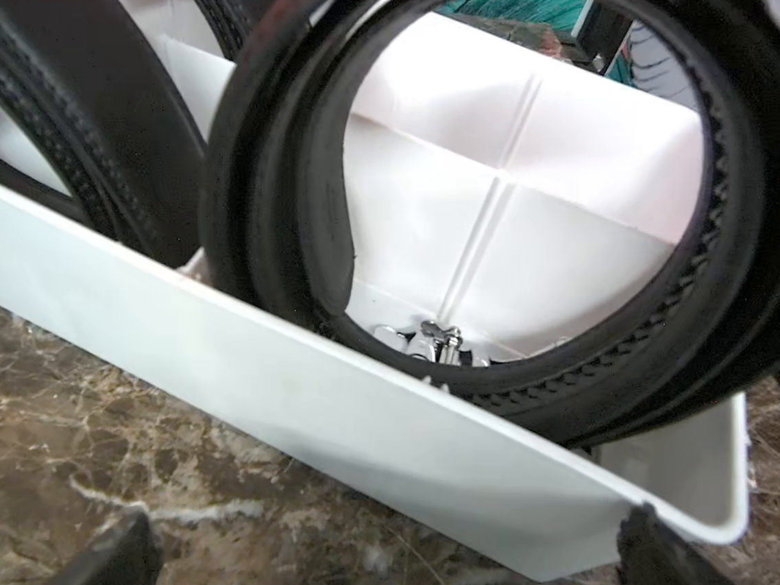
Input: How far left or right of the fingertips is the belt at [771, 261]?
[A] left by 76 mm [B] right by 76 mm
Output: [B]
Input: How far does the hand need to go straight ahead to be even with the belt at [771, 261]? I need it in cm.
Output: 2.1 cm
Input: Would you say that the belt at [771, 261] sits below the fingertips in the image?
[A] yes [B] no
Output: [B]
